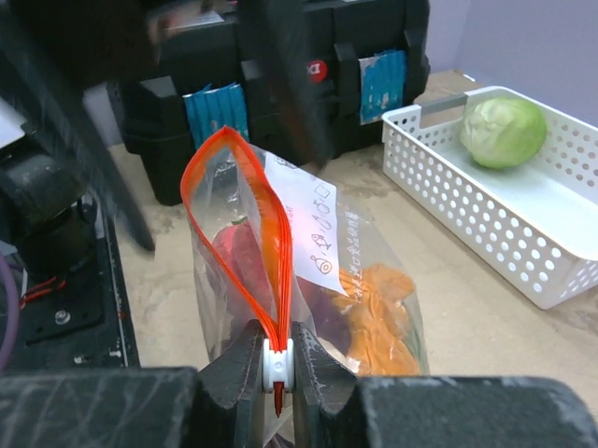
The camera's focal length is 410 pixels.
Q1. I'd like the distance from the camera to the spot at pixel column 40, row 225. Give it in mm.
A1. Around 360 mm

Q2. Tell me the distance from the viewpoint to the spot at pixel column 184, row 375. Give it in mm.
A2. Around 38 mm

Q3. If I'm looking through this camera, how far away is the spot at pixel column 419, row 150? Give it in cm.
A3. Around 47.6 cm

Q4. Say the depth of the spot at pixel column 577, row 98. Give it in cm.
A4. Around 66.1 cm

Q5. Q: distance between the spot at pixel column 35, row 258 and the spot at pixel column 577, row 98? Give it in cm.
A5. Around 79.4 cm

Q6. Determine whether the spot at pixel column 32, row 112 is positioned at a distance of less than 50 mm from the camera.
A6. No

